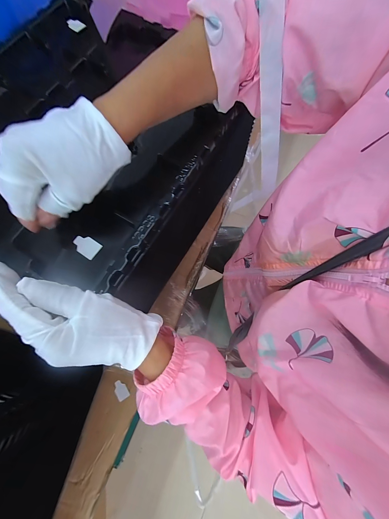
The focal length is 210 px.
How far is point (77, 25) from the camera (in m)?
0.311
